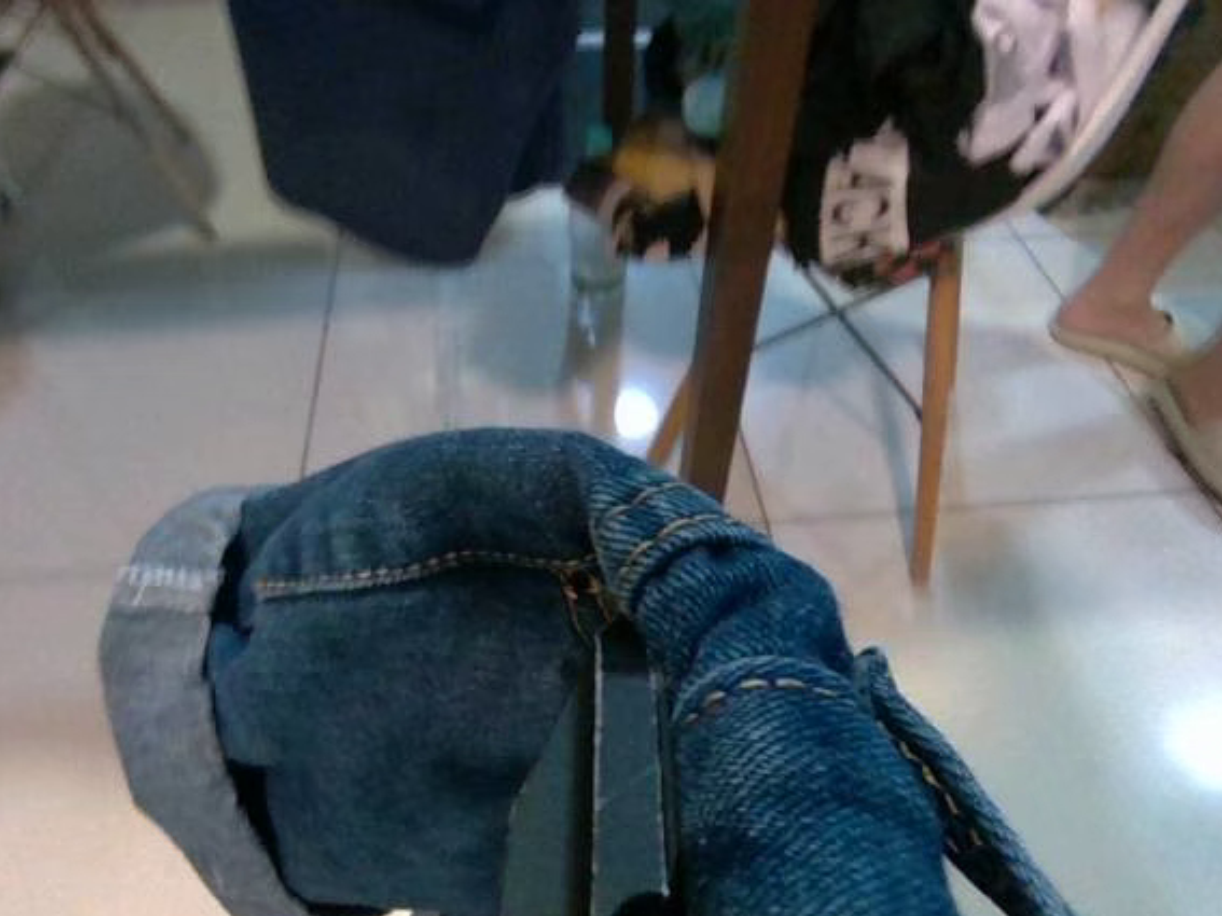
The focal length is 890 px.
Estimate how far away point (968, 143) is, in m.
0.62
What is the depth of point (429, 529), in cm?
13.5
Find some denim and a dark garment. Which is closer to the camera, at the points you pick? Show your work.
Denim: pixel (345, 651), depth ≈ 14.5 cm
Dark garment: pixel (408, 113), depth ≈ 50.1 cm
Depths: 14.5 < 50.1
Closer to the camera: denim
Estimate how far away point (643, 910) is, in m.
0.07
